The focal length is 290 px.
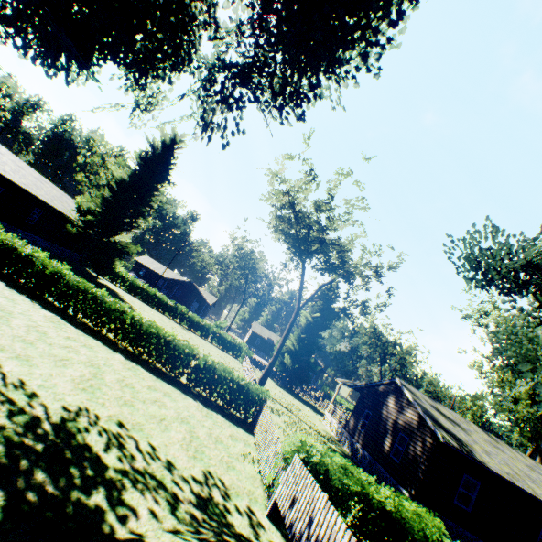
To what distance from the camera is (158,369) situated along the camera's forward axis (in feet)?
50.0

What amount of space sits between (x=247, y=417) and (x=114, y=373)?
716cm

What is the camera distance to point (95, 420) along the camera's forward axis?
7.79 meters

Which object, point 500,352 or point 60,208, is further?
point 60,208

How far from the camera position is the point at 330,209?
2551 cm

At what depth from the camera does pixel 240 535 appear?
6776 mm

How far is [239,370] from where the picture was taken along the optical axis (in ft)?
102

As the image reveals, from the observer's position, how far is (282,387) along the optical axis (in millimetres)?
38510

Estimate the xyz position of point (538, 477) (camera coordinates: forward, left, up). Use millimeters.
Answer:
(18749, -16598, -12811)

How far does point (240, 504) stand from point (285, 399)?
23.1m

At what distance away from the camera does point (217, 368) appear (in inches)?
610

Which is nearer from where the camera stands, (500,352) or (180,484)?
(180,484)

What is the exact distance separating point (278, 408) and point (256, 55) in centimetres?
2296

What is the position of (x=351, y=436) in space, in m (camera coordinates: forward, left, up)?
(24.15, -6.49, -13.44)

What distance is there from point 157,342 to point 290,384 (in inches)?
1115

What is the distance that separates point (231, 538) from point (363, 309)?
2787 cm

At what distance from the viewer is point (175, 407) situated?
11745 mm

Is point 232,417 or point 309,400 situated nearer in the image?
point 232,417

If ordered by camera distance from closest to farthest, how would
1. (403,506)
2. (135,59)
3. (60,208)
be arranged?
(403,506) < (135,59) < (60,208)

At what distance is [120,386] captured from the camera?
10.6 m

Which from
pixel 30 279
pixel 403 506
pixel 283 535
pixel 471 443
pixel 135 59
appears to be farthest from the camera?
pixel 471 443

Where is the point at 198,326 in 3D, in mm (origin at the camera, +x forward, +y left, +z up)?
(39858, 9985, -7564)

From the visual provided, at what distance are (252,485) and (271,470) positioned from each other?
2.45ft
